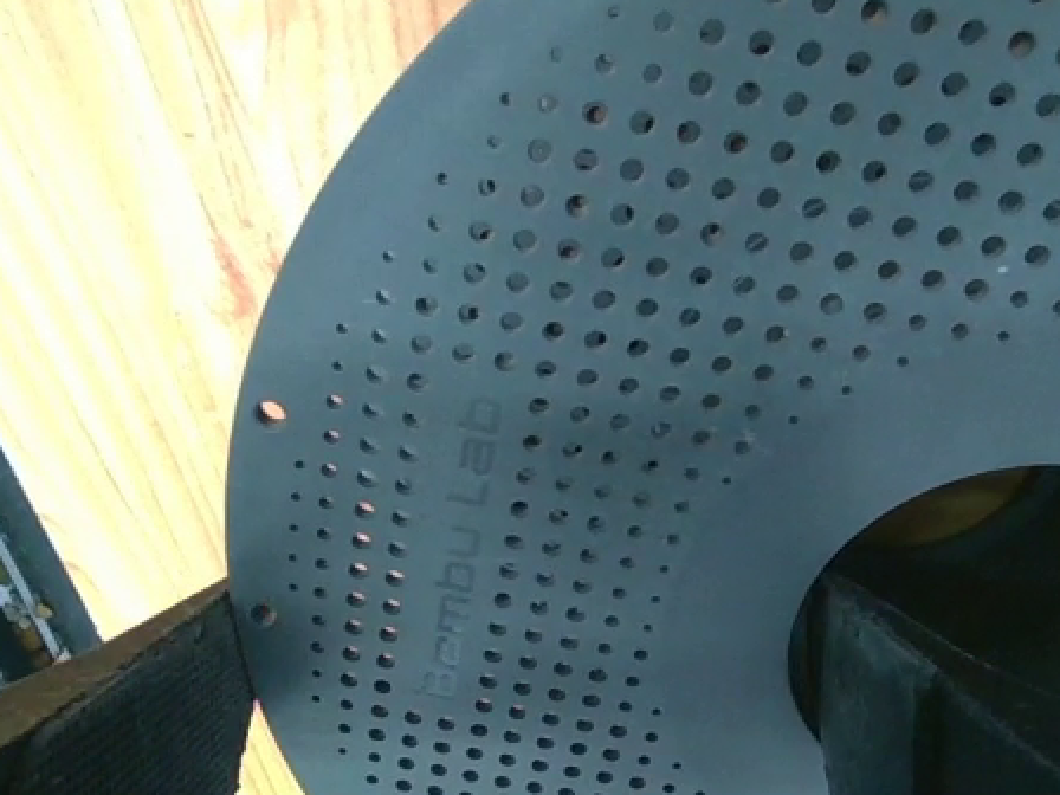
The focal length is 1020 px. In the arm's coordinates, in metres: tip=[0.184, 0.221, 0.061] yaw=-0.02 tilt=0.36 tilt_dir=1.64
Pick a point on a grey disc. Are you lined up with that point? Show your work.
Grey disc: pixel (864, 199)
Where the gripper would land: (539, 598)
Error right in the picture ≈ 0.035 m
Error up in the picture ≈ 0.064 m
Picture right, in the arm's axes = (cos(yaw), sin(yaw)) = (cos(-0.02), sin(-0.02)) = (1.000, -0.020)
Picture up, in the arm's axes = (-sin(yaw), cos(yaw)) = (0.020, 1.000)
Move = error right × picture right + error up × picture up = 0.035 × (1.000, -0.020) + 0.064 × (0.020, 1.000) = (0.036, 0.063) m
New position = tip + move = (0.184, 0.221) + (0.036, 0.063) = (0.220, 0.284) m
Length of the move = √(0.036² + 0.063²) = 0.073 m
Lined up (within 0.02 m)? 0.073 ≥ 0.02, so no
